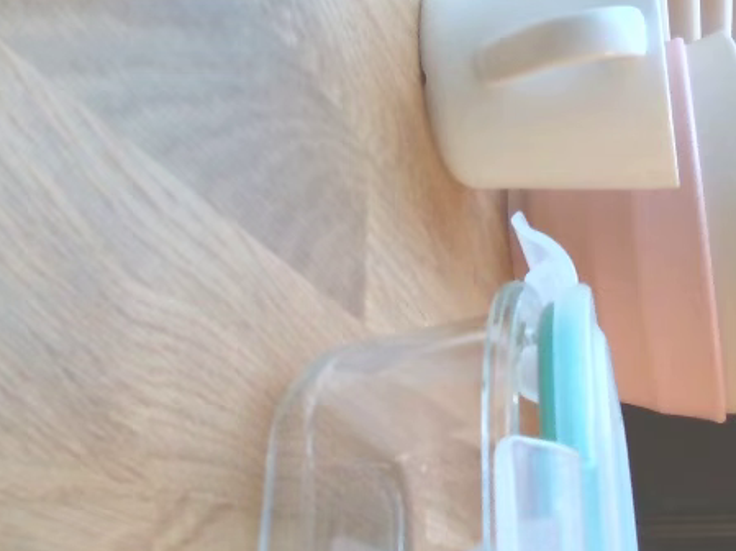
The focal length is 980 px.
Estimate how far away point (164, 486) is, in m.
0.159
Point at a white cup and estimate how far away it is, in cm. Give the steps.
Position in the image: (556, 79)
Endpoints: (423, 73), (664, 48)
Size in pixels = sqrt((664 - 423)^2 + (73 - 48)^2) = 242 px
Real size: about 8.4 cm
Distance from the camera = focal length * real size / size in pixels = 980 * 8.4 / 242 = 34.0 cm
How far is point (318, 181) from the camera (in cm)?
24.4
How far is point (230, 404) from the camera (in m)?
0.184
